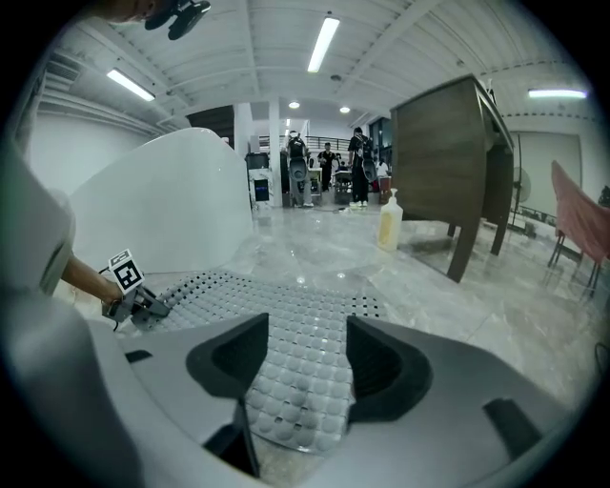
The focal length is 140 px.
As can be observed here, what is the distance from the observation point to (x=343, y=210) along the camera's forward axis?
2.035 m

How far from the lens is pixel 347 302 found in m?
0.369

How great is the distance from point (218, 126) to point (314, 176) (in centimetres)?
317.8

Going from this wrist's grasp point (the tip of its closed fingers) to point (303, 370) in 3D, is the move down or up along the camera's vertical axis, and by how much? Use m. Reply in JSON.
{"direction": "down", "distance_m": 0.165}

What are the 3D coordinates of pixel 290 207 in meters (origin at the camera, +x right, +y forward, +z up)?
(-0.381, 2.882, 0.803)

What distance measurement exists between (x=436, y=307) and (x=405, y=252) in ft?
1.354

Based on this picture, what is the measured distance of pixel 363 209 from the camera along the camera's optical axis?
8.277ft

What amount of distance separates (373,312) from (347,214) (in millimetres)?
1640

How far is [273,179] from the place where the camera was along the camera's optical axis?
8.795 feet

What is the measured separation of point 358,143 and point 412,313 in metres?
3.236

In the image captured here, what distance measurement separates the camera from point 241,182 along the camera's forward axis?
891 mm

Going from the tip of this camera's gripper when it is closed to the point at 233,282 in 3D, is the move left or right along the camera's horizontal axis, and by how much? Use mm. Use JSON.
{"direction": "left", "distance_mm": 256}

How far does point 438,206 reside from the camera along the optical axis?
440 millimetres

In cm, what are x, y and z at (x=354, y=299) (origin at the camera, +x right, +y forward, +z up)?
(12.6, 37.9, -14.9)

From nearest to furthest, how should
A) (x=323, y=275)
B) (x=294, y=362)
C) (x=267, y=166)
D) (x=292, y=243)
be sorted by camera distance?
(x=294, y=362)
(x=323, y=275)
(x=292, y=243)
(x=267, y=166)

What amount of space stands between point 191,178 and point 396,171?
3.010 feet

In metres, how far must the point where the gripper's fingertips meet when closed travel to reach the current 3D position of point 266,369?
0.206

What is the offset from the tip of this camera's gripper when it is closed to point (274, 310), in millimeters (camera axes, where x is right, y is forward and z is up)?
(-80, 242, -112)

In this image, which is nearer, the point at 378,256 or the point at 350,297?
the point at 350,297

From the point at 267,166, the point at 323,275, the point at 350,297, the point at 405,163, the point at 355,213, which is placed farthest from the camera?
the point at 267,166

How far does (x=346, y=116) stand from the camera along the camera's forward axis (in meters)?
5.900

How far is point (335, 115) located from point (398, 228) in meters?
8.461

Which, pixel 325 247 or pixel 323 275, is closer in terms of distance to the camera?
pixel 323 275

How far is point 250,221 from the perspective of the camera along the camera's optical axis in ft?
3.590

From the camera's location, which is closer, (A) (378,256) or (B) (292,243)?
(A) (378,256)

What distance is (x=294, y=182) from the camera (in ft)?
8.622

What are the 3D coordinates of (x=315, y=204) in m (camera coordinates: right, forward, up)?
(0.144, 3.227, 0.964)
